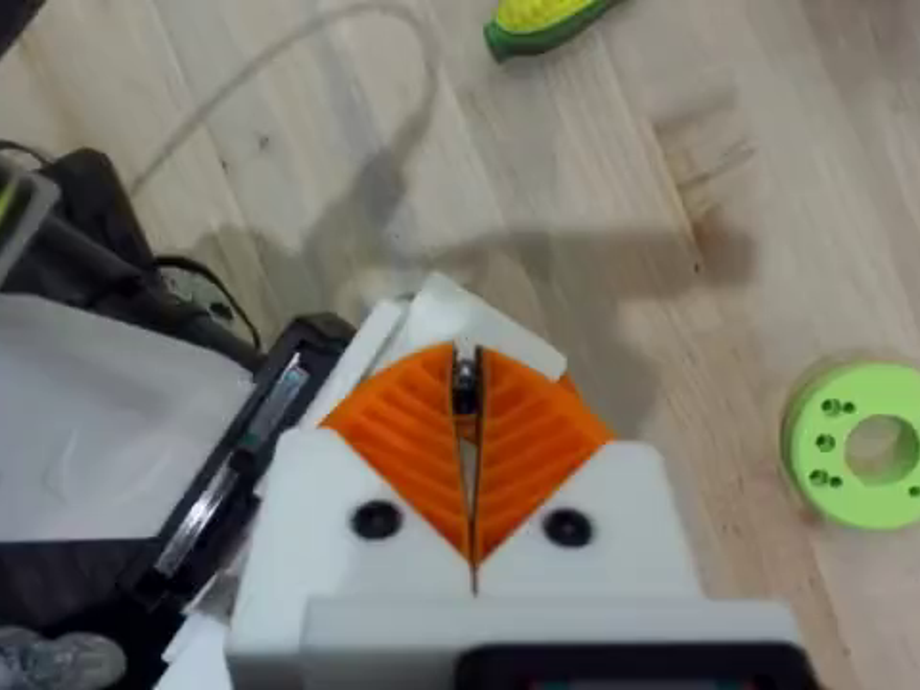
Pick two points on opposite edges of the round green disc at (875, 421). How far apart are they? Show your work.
Real size ≈ 8.8 cm
Edges: (875, 363), (875, 528)
Apparent size = 528 - 363 = 165 px
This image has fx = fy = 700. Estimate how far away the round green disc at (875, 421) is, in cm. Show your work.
Distance from the camera = focal length × real size / apparent size = 700 × 8.8 / 165 = 37.3 cm
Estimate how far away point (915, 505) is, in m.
0.368
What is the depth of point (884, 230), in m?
0.374
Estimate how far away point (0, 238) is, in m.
0.118
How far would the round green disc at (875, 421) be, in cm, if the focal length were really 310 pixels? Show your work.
Distance from the camera = focal length × real size / apparent size = 310 × 8.8 / 165 = 16.5 cm
